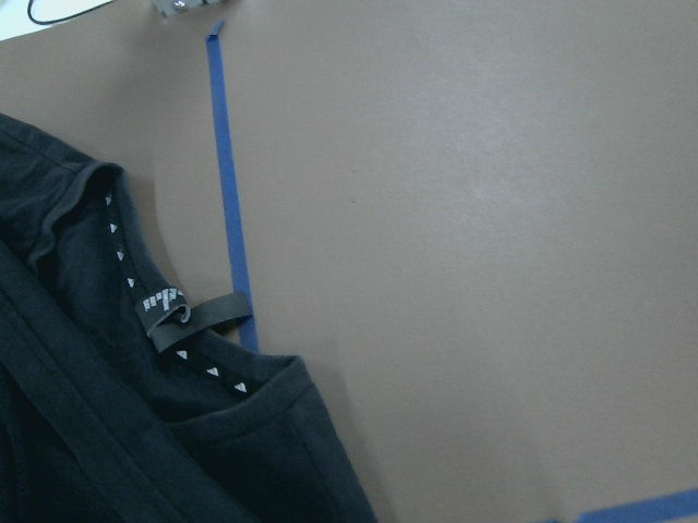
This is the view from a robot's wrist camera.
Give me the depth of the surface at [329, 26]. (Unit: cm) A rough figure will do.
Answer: Approx. 35 centimetres
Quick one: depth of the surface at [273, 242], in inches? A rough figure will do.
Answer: Approx. 12 inches
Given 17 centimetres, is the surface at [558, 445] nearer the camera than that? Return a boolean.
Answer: False
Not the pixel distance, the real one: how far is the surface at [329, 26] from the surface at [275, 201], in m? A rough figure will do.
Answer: Approx. 0.14 metres
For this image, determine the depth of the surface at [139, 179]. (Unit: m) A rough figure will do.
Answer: Approx. 0.33 metres
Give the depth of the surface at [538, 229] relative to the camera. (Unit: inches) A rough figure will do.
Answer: Approx. 11 inches
